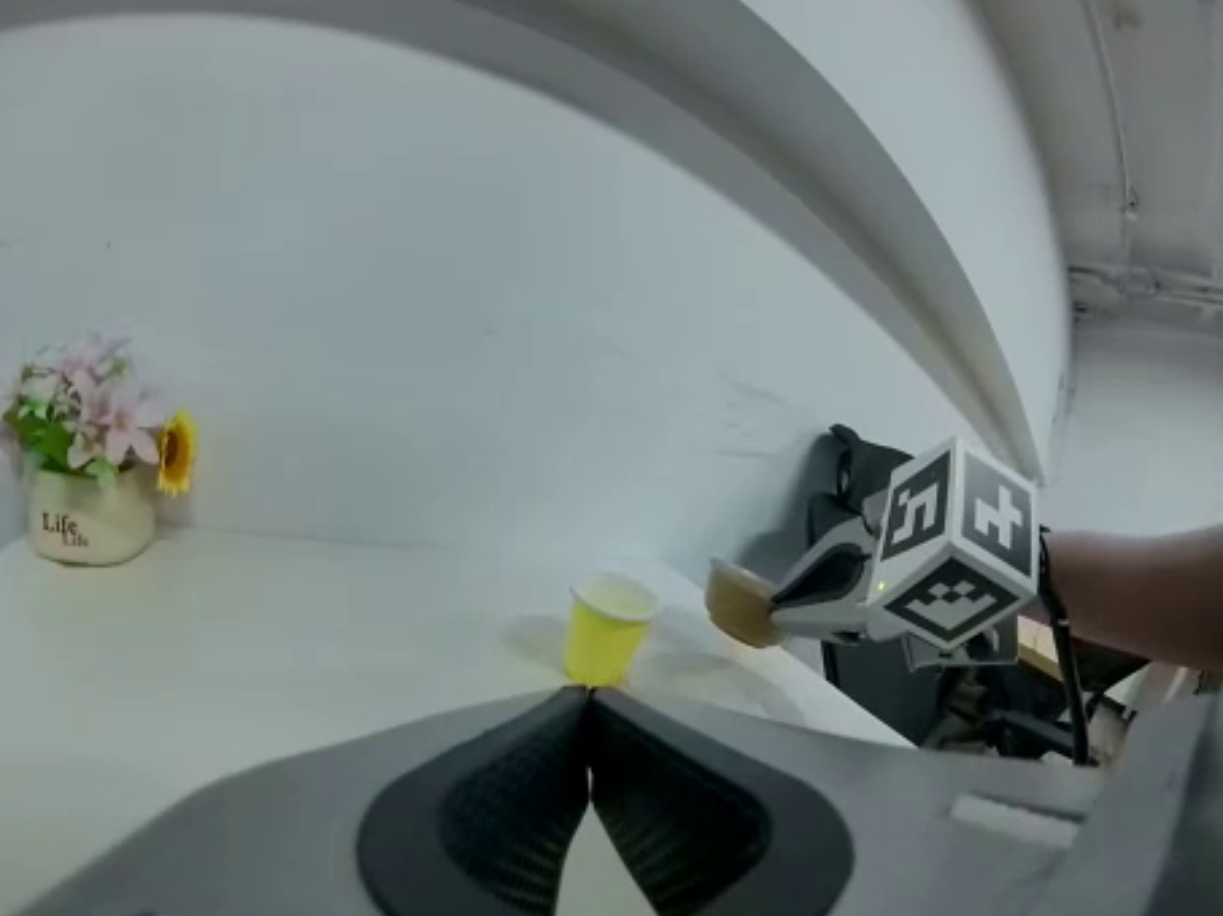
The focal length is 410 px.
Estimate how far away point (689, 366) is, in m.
0.563
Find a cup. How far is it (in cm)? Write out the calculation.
Pixel: (614, 614)
Edge pixels: (571, 626), (643, 636)
Span in the image = √((643 − 571)² + (636 − 626)²) = 73 px
Physical span ≈ 5.5 cm
Distance from the camera = focal length × physical span / span in the image = 410 × 5.5 / 73 = 30.9 cm
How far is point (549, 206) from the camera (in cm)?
41.5
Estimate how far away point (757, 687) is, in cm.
34.3
